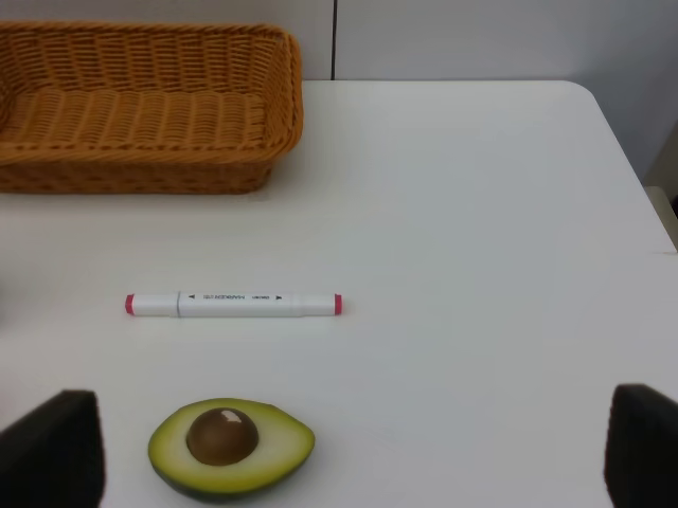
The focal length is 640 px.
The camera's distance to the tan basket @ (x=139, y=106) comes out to 61 centimetres.
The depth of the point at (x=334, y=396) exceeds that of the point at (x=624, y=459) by 30 centimetres.
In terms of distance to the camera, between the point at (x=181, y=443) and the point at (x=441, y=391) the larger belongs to the point at (x=441, y=391).
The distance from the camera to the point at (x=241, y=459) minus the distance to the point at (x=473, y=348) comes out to -10 centimetres.
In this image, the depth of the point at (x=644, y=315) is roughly 47 centimetres.
